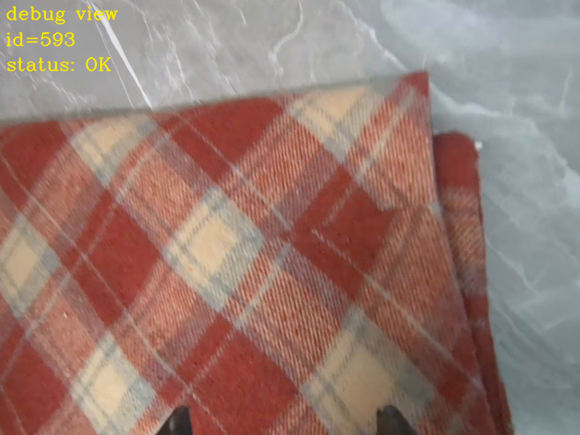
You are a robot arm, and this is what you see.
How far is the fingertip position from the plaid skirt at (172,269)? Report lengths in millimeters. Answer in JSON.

{"answer_mm": 108}

